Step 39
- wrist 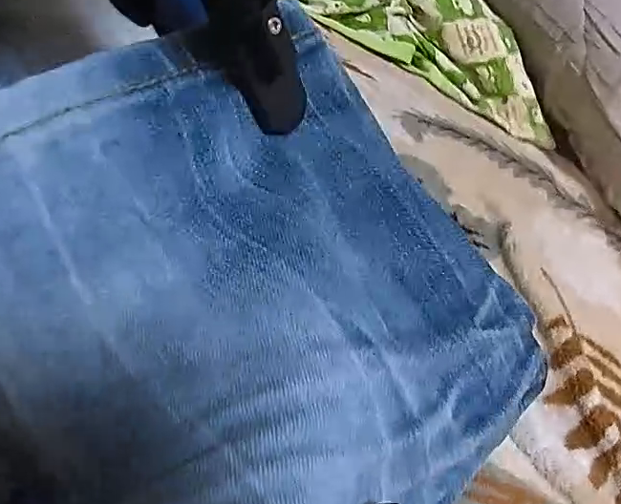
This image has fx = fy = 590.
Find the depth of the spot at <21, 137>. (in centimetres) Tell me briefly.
Depth: 12.7 centimeters.
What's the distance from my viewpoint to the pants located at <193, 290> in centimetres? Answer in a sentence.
It's roughly 13.2 centimeters from the lens.
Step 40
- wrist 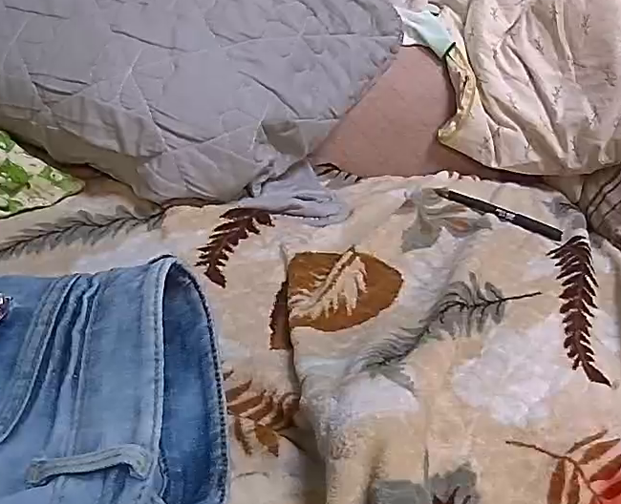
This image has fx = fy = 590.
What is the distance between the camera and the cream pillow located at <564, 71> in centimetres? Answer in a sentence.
The depth is 68.9 centimeters.
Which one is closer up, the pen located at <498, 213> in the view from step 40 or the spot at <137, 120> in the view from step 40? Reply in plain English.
The spot at <137, 120> in the view from step 40, I think.
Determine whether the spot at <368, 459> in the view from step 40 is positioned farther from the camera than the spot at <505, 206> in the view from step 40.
no
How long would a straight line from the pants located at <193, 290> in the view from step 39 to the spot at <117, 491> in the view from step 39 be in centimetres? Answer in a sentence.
It's about 4.9 centimeters.
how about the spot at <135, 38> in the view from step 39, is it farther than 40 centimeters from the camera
no
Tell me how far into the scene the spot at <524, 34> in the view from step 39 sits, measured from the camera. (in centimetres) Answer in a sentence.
Its depth is about 48.1 centimeters.
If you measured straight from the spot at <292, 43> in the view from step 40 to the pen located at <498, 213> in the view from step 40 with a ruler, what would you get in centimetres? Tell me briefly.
29.4 centimeters or so.
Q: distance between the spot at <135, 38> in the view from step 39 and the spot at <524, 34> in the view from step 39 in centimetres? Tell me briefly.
Straight line: 38.7 centimeters.
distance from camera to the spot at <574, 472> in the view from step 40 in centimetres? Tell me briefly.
About 33.8 centimeters from the camera.
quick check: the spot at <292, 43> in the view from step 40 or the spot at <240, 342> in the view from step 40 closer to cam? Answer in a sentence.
The closer one is the spot at <240, 342> in the view from step 40.
